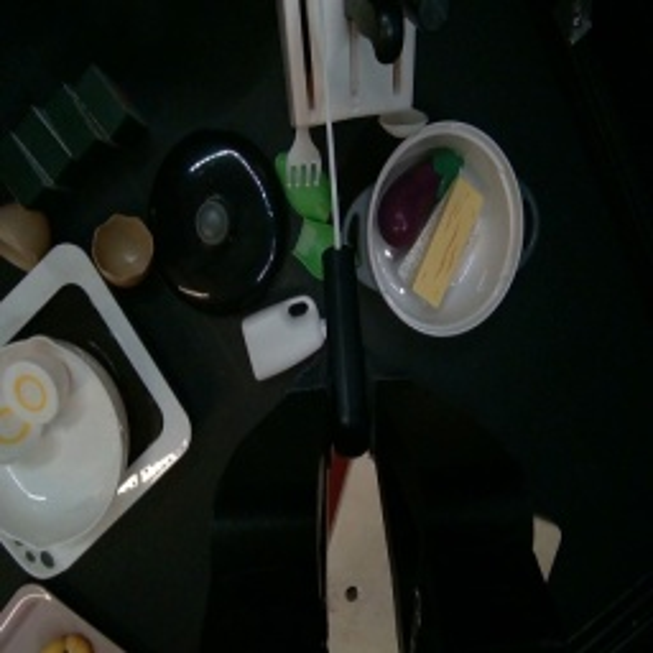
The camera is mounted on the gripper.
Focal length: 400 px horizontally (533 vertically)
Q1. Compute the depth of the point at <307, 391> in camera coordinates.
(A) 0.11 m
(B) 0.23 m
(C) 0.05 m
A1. A

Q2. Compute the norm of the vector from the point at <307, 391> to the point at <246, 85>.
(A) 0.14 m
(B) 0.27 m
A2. B

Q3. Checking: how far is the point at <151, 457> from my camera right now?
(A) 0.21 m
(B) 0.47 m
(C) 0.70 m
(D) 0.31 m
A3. D

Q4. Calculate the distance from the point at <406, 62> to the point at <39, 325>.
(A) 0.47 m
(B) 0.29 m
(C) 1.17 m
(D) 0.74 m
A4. B

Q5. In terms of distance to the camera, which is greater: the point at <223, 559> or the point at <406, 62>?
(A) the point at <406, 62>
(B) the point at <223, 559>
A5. A

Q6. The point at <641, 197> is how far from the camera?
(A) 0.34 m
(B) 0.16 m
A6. A

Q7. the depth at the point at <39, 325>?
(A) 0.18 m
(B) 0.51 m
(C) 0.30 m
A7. C

